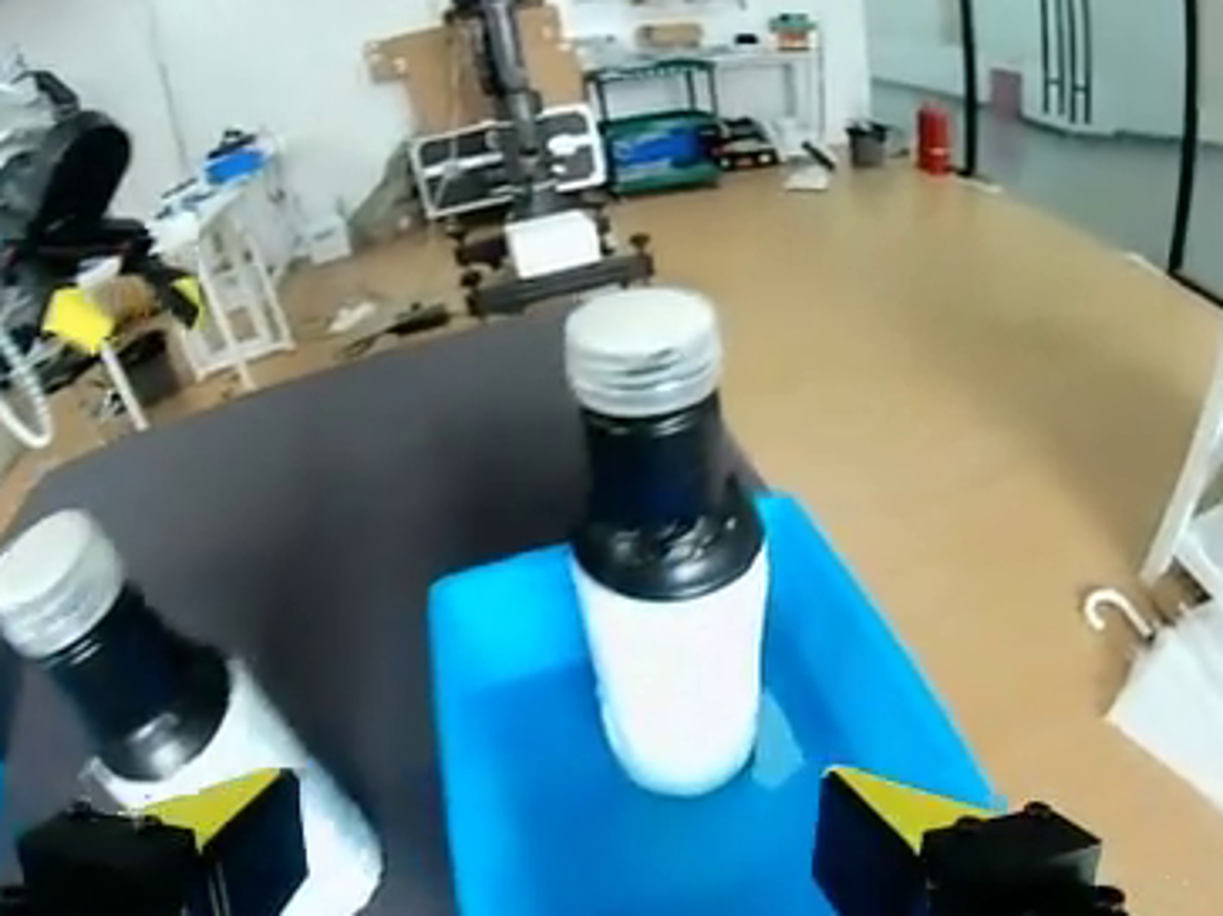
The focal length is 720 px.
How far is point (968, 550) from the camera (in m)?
1.400
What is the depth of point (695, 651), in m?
0.222
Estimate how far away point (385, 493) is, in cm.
49.3
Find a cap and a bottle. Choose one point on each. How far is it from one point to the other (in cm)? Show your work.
Cap: pixel (58, 577), depth ≈ 14.5 cm
Bottle: pixel (672, 570), depth ≈ 20.3 cm
Offset in the image plane ≈ 15.9 cm
Depth offset = 20.3 − 14.5 = 5.8 cm
Distance = √(offset in the image plane² + depth offset²) = √(15.9² + 5.8²) = 16.9 cm
